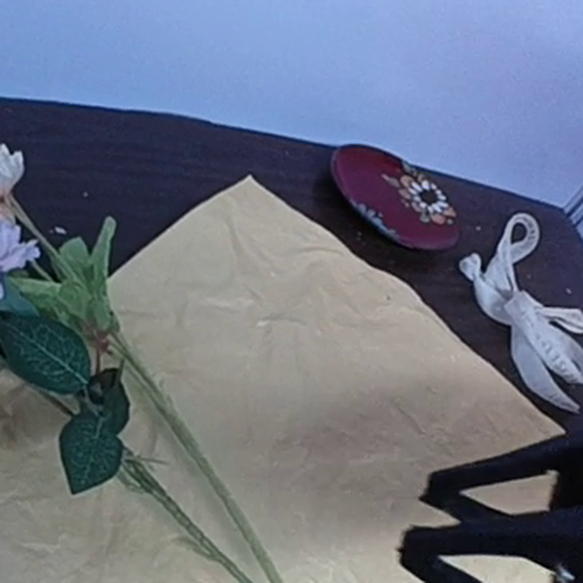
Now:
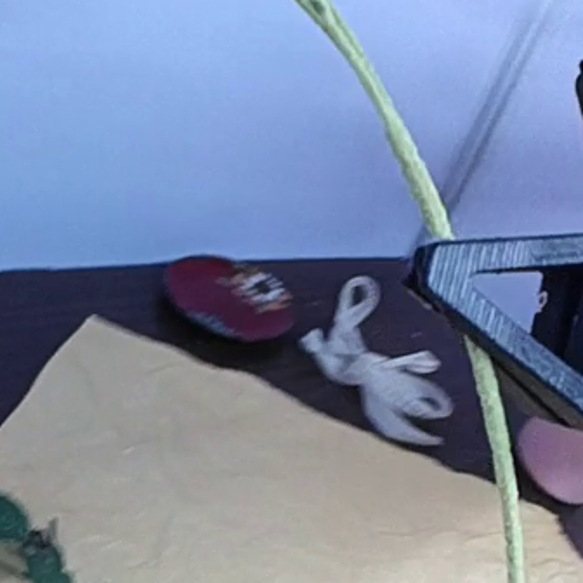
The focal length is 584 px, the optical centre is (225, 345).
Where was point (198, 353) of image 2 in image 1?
[352, 245]
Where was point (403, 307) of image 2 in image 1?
[558, 261]
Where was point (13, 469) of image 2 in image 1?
[128, 312]
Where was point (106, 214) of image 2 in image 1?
[283, 78]
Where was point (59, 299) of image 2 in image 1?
[216, 154]
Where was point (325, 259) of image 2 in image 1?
[493, 188]
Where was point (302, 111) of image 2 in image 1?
[509, 26]
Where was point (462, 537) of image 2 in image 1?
hidden
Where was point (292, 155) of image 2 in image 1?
[488, 69]
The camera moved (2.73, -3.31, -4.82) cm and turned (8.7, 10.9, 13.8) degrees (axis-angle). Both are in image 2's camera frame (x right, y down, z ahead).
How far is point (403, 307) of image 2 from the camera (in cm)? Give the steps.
Same point in image 1: (558, 261)
Lens distortion: too large to triangulate
Estimated depth ≈ 80.4 cm
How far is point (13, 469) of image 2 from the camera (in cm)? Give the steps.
Same point in image 1: (128, 312)
Lens distortion: too large to triangulate
Estimated depth ≈ 41.6 cm
